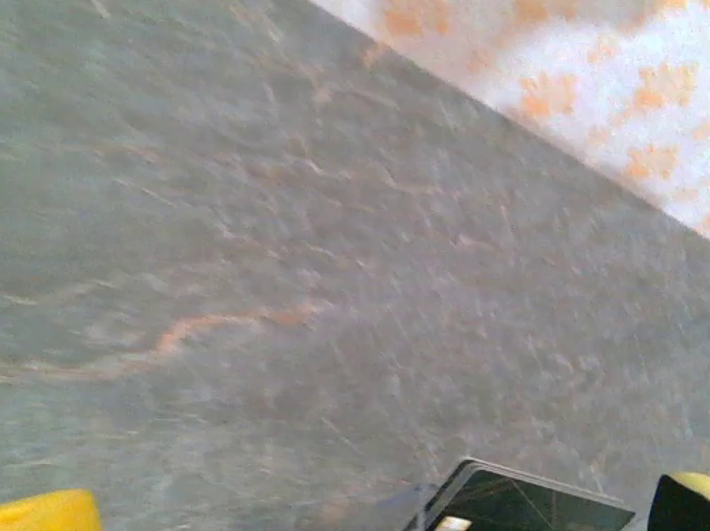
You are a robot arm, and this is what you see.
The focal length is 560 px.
<question>Do you think the surface at x=97, y=285 or the surface at x=23, y=446 is closer to the camera? Tell me briefly.</question>
<answer>The surface at x=23, y=446, I think.</answer>
<question>am i right that the surface at x=253, y=288 is further from camera than the surface at x=689, y=161</question>
<answer>no</answer>
<question>Now determine: the surface at x=317, y=293 or the surface at x=492, y=207, which is farther from the camera? Answer in a sentence.</question>
<answer>The surface at x=492, y=207 is deeper.</answer>
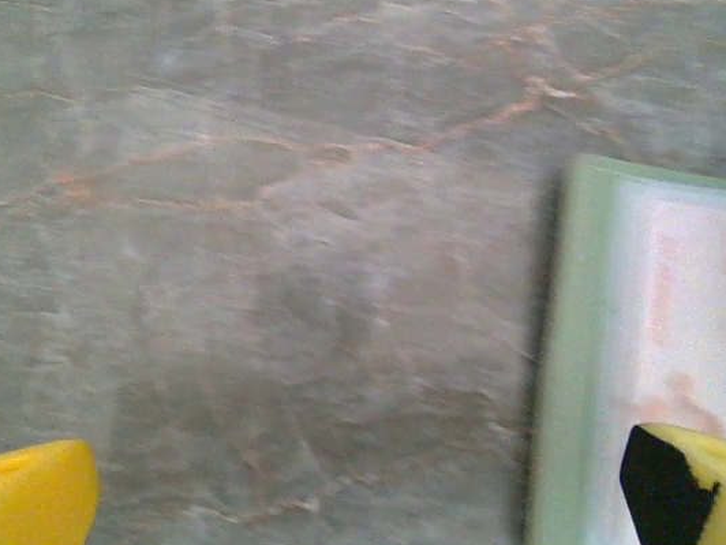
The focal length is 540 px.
<question>am i right that the surface at x=26, y=471 is further from camera than the surface at x=208, y=526</question>
<answer>no</answer>
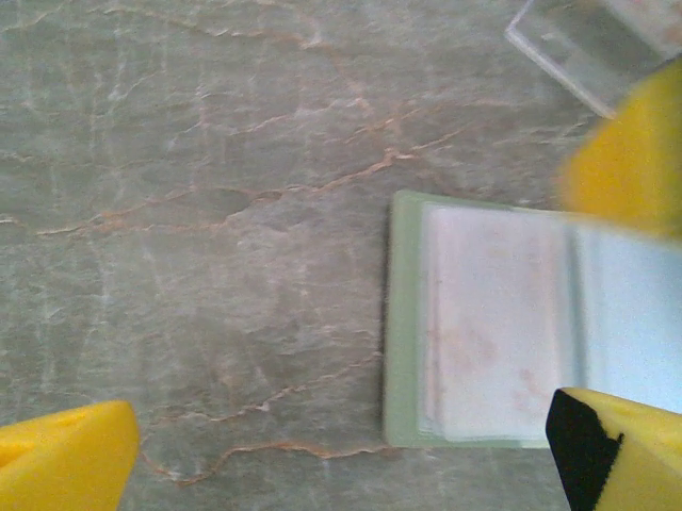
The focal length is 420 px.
<question>am i right that the surface at x=281, y=71 is further from camera than the surface at x=76, y=234</question>
<answer>yes</answer>
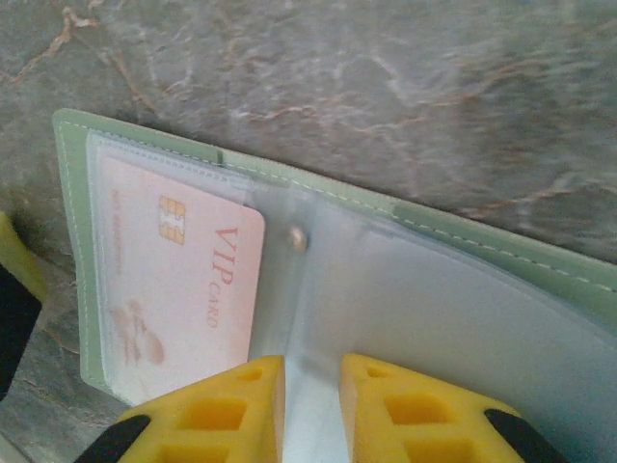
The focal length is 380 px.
<question>am i right that the surface at x=427, y=290 is further from camera than the surface at x=20, y=19</question>
<answer>no</answer>
